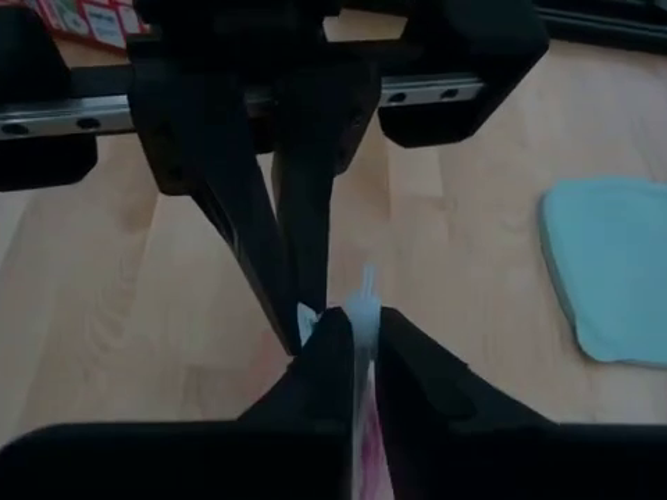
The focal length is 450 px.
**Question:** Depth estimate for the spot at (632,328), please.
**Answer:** 31.9 cm

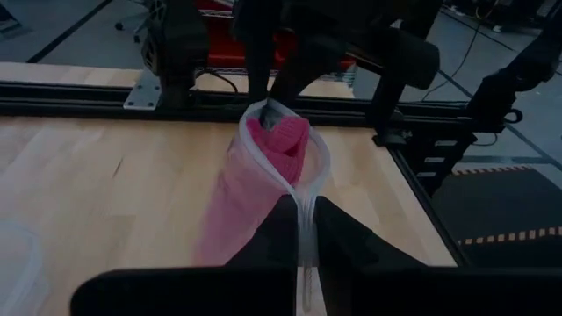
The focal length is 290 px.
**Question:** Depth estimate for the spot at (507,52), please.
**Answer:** 376.3 cm

